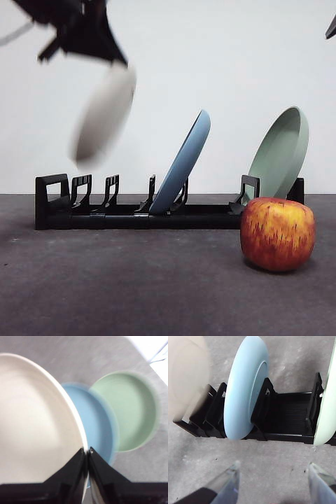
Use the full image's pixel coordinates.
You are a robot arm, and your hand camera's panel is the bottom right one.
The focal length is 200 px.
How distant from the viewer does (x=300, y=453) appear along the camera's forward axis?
14.82 inches

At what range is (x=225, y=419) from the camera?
0.323 meters

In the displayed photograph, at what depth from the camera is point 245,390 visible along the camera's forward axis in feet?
1.026

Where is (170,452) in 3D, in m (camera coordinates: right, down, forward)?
(-0.217, 0.089, 0.577)

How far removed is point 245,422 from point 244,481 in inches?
5.04

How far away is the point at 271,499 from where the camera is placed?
14.15 inches

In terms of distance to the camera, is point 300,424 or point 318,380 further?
point 300,424

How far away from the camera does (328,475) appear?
0.104 metres

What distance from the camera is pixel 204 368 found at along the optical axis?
0.424m

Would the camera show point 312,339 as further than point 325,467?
Yes

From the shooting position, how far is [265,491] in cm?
37.3

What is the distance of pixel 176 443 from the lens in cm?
58.6

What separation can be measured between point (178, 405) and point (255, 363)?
166 mm

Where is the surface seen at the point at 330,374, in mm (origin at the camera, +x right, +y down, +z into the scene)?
(85, -50, 219)

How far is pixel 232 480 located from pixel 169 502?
437mm

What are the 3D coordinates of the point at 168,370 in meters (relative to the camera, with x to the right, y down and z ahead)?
(-0.137, -0.082, 0.362)

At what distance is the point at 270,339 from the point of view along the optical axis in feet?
2.058

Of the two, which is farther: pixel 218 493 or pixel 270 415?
pixel 270 415

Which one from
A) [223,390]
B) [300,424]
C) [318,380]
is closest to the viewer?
[318,380]

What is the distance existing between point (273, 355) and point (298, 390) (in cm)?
16.6

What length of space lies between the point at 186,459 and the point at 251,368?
320 millimetres

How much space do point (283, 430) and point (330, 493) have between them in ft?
1.088

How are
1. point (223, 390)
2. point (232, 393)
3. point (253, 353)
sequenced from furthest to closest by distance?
1. point (223, 390)
2. point (253, 353)
3. point (232, 393)
